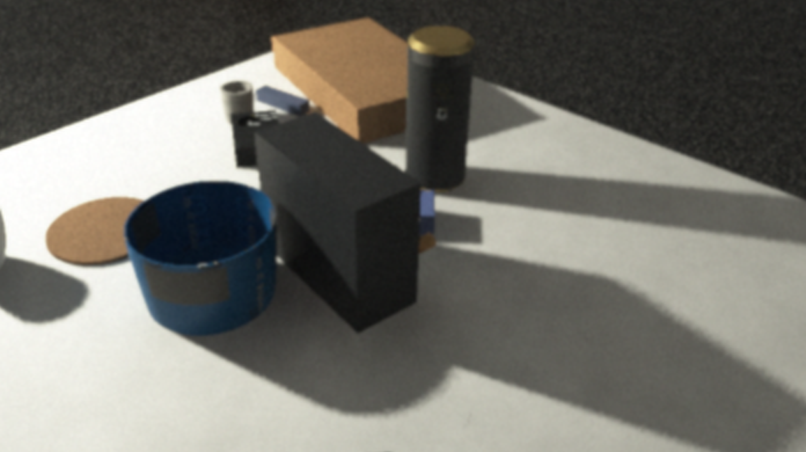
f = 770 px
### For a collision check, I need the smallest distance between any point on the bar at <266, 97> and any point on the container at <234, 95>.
23 millimeters

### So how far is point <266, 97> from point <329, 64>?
74 millimeters

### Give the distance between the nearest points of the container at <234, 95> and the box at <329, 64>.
62 millimeters

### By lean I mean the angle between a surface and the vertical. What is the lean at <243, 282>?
4 degrees

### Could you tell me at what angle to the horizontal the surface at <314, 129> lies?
0 degrees

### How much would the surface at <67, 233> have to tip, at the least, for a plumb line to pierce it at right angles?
0 degrees

